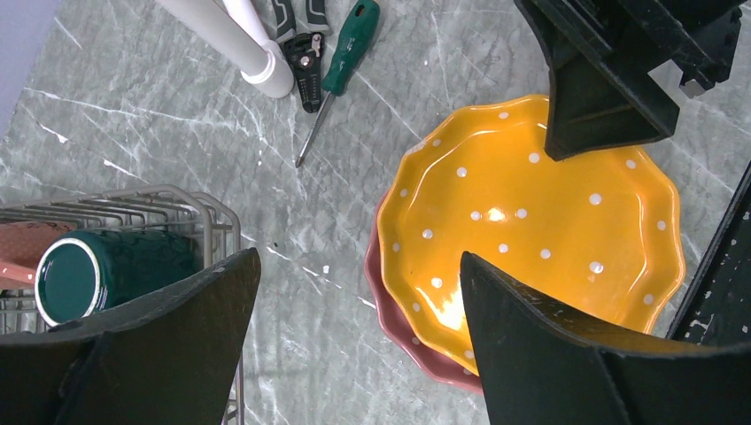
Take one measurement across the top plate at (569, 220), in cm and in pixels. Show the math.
True size: about 19.4 cm
Edges: (382, 262), (676, 191)
Apparent size = sqrt((676 - 382)^2 + (262 - 191)^2) = 302 px
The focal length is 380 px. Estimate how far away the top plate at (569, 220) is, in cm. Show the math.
Distance from the camera = focal length * true size / apparent size = 380 * 19.4 / 302 = 24.4 cm
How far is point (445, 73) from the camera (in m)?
0.330
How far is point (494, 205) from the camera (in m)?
0.282
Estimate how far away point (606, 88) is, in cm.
19.1
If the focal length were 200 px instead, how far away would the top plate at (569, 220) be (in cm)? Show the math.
Distance from the camera = focal length * true size / apparent size = 200 * 19.4 / 302 = 12.8 cm
